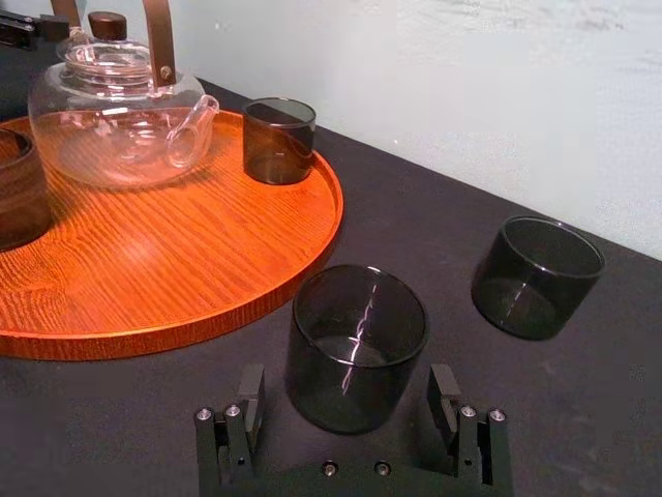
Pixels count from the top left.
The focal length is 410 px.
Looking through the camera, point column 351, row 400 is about 7.4 inches away.
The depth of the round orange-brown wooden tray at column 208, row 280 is 10.8 inches.
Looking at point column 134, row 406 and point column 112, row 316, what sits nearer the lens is point column 134, row 406.
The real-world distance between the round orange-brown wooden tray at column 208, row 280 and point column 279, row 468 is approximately 5.3 inches.
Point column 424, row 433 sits 8.3 inches from the camera.
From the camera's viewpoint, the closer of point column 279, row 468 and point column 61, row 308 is point column 279, row 468.
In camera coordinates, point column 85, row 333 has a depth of 8.2 inches.
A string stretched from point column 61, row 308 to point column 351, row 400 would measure 7.1 inches.
